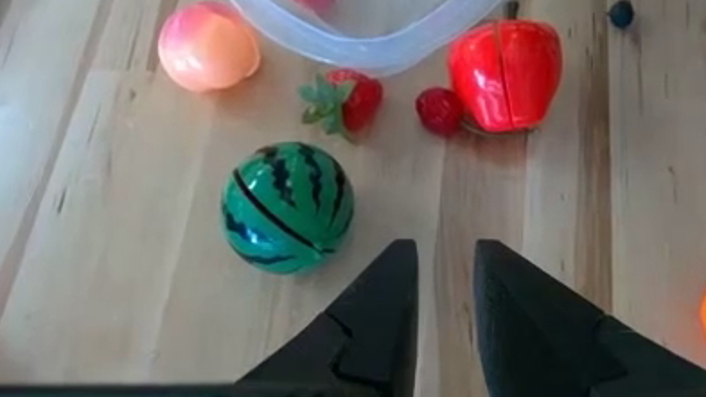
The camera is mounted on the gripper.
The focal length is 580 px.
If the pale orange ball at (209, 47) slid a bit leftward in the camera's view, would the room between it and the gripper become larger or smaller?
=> Larger
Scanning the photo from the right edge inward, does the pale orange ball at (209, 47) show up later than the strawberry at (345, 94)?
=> Yes
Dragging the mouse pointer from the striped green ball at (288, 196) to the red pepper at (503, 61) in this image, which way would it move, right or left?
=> Right
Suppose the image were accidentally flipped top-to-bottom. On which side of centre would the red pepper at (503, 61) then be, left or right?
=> Right
